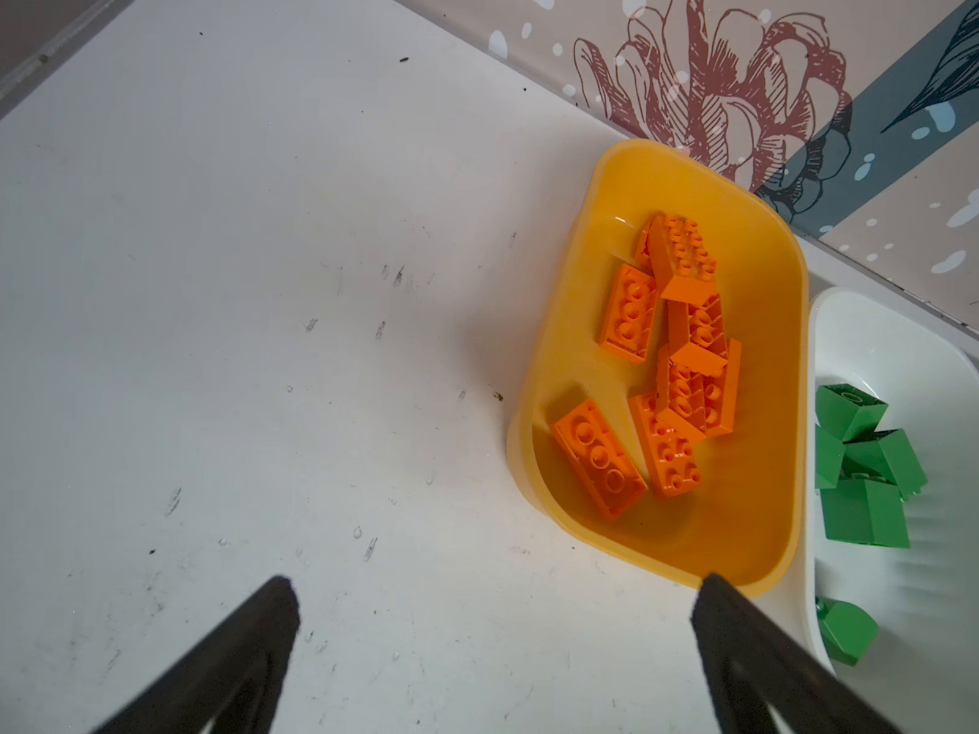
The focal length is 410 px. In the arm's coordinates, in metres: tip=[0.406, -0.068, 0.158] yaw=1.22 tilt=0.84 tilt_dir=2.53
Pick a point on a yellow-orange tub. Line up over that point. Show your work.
Yellow-orange tub: pixel (766, 381)
Spot straight below the gripper: (414, 548)
Offset right in the image: about 0.217 m
Offset up in the image: about 0.091 m
Image right, in the arm's axes = (cos(yaw), sin(yaw)) = (cos(1.22), sin(1.22)) = (0.344, 0.939)
Image up, in the arm's axes = (-sin(yaw), cos(yaw)) = (-0.939, 0.344)
Move = offset right * image right + offset up * image up = 0.217 * (0.344, 0.939) + 0.091 * (-0.939, 0.344) = (-0.011, 0.235) m
Target = tip + move = (0.406, -0.068) + (-0.011, 0.235) = (0.395, 0.167) m
Length of the move = sqrt((-0.011)^2 + 0.235^2) = 0.235 m
Lined up before moving (within 0.02 m)? 0.235 >= 0.02, so no
